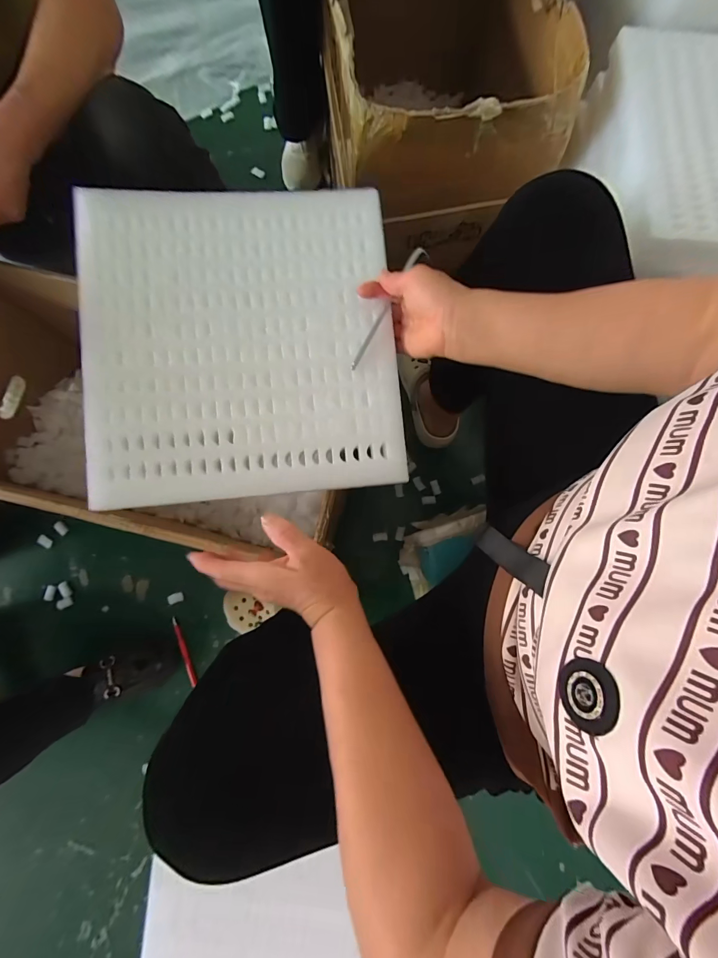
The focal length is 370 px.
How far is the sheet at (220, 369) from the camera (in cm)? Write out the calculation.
Opposite edges: (79, 344), (394, 344)
Actual span ≈ 34.4 cm
Apparent span = 394 - 79 = 315 px
Distance = focal length * actual span / apparent span = 370 * 34.4 / 315 = 40.4 cm
